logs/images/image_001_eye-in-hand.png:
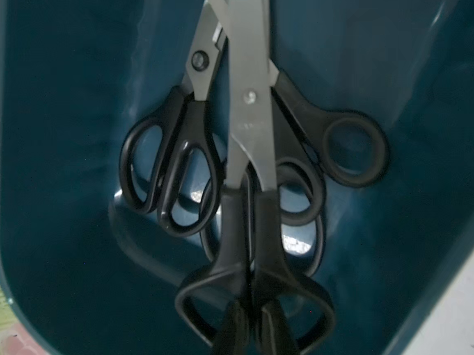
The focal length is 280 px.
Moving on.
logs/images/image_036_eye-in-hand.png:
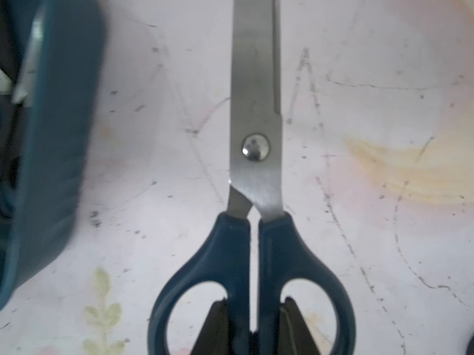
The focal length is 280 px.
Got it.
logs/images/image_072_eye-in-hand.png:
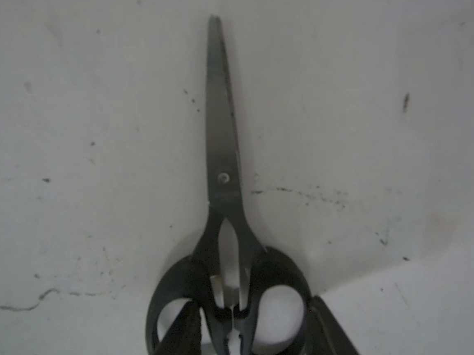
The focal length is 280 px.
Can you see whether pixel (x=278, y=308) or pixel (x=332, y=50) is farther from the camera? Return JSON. {"value": "pixel (x=278, y=308)"}
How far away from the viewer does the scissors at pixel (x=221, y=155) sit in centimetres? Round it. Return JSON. {"value_cm": 8}
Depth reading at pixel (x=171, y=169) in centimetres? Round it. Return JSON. {"value_cm": 8}
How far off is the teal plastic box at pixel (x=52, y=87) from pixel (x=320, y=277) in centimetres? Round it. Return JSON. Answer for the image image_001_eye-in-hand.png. {"value_cm": 16}
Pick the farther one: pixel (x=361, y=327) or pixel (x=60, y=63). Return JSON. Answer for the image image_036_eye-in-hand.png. {"value": "pixel (x=361, y=327)"}
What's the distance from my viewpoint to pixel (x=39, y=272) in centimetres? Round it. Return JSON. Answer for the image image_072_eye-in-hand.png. {"value_cm": 10}
